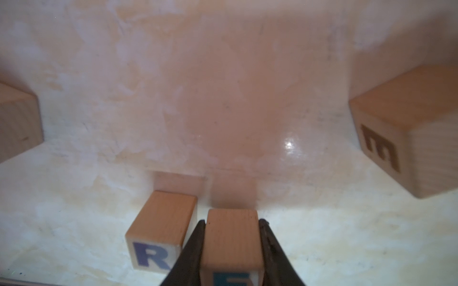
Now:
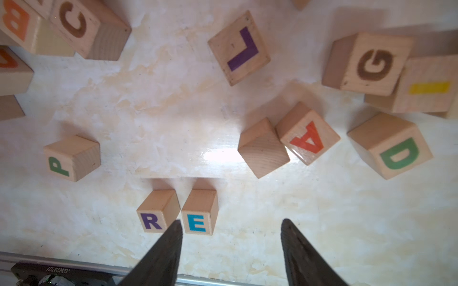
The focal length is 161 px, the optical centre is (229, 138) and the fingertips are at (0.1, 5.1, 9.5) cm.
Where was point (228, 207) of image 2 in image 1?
[279, 225]
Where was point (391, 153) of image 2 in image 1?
out of view
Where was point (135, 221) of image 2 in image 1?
[114, 236]
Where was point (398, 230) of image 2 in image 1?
out of view
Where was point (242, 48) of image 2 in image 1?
out of view
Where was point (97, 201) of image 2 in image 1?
[43, 204]
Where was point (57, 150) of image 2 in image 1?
out of view
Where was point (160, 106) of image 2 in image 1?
[181, 14]
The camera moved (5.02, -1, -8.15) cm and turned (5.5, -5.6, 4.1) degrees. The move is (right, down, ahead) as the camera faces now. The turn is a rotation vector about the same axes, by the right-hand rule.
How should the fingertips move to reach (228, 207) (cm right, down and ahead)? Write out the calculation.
In image 1: (279, 225)
Lens distortion: small
With the camera's turn undone = (279, 225) rotated by (-5.5, 5.6, -4.1) degrees = (308, 245)
Shift in x = 308 - 228 = 80 px
Pixels from centre = 308 - 229 = 79 px
Depth = (focal length · move right - pixels from centre · move ahead) / shift = (161 · 5.02 - 79 · (-8.15)) / 80 = (808.22 - (-643.85)) / 80 = 1452.07 / 80 = 18.2 cm
Right of the camera ≈ -0.1 cm
Down from the camera ≈ 7.3 cm
Offset = (right, down, depth) - fingertips = (-0.1, 7.3, 18.2) - (0.1, 5.1, 9.5) = (-0.2, 2.2, 8.7) cm
Between the fingers? no
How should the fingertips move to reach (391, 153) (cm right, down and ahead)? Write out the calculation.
In image 1: out of view, so can't triangulate
Depth by eye ≈ 10.9 cm
Right of the camera = (x - centre x) · depth / focal length = (391 - 229) · 10.9 / 161 = 11.0 cm
Down from the camera = (y - centre y) · depth / focal length = (153 - 138) · 10.9 / 161 = 1.0 cm
Offset = (right, down, depth) - fingertips = (11.0, 1.0, 10.9) - (0.1, 5.1, 9.5) = (10.9, -4.1, 1.4) cm
Between the fingers? no
